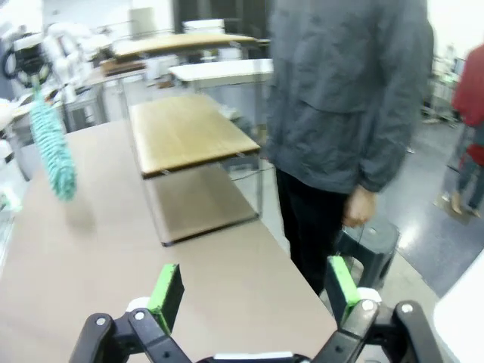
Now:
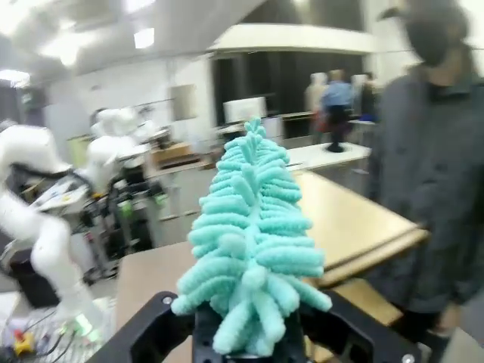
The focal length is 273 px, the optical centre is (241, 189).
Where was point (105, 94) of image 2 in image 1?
[65, 18]
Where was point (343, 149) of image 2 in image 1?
hidden
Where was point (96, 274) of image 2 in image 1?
hidden
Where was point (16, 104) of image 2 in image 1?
out of view
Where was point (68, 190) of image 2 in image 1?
[20, 106]
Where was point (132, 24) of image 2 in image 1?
out of view
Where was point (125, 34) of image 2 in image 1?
out of view
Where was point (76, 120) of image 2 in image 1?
hidden
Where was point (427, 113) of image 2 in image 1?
out of view
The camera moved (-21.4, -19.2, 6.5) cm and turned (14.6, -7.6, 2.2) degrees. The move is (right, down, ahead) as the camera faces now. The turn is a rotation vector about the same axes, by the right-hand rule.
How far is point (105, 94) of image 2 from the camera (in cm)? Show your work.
Same point in image 1: (65, 18)
Lens distortion: too large to triangulate
Depth ~ 474.1 cm
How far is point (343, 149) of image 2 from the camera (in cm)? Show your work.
Same point in image 1: hidden, so can't triangulate
Depth ~ 221.0 cm
